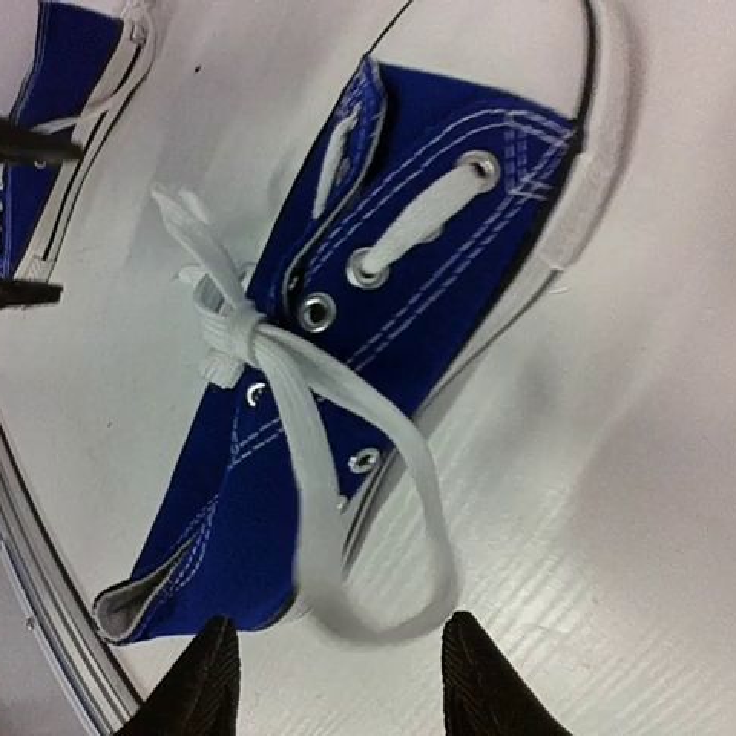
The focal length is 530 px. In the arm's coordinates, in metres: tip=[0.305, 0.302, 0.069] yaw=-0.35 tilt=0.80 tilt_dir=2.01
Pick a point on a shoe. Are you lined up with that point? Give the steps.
Shoe: pixel (453, 184)
Spot straight below the gripper: (487, 549)
Gap right in the picture ≈ 0.012 m (measured in the arm's xy plane; from this camera angle, the point appears left of the landing spot)
Gap up in the picture ≈ 0.093 m
Picture right, in the arm's axes = (cos(yaw), sin(yaw)) = (cos(-0.35), sin(-0.35)) = (0.939, -0.343)
Picture up, in the arm's axes = (-sin(yaw), cos(yaw)) = (0.343, 0.939)
Move = gap right × picture right + gap up × picture up = 0.012 × (0.939, -0.343) + 0.093 × (0.343, 0.939) = (0.043, 0.083) m
Goal = tip + move = (0.305, 0.302) + (0.043, 0.083) = (0.348, 0.385) m
Distance to move = √(0.043² + 0.083²) = 0.093 m
Lined up (within 0.02 m)? 0.093 ≥ 0.02, so no
